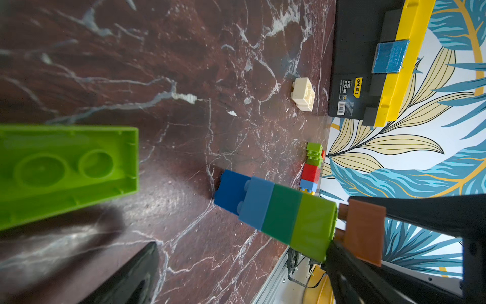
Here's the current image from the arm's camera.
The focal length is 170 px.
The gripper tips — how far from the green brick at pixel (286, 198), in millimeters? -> About 38 millimeters.
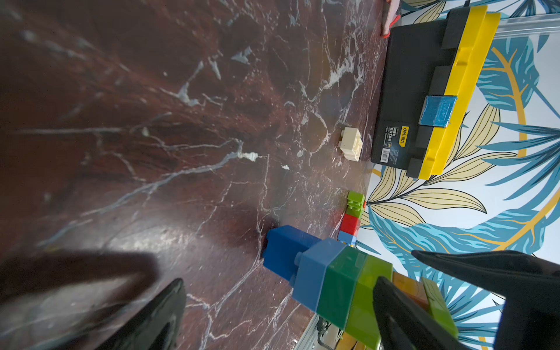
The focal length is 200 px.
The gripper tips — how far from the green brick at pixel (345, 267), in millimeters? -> About 58 millimeters.
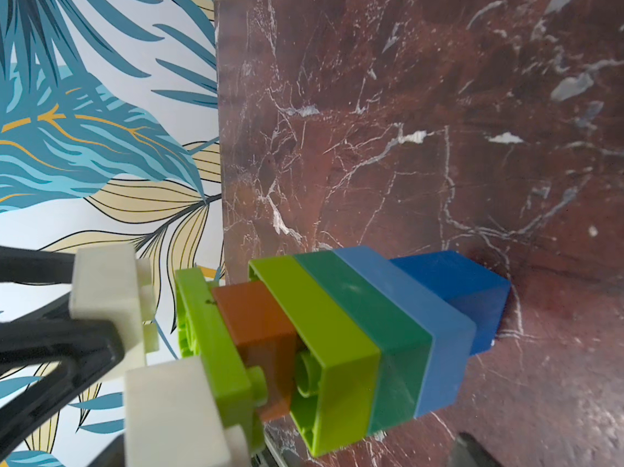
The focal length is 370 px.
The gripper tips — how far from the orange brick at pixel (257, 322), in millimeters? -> About 33 millimeters.
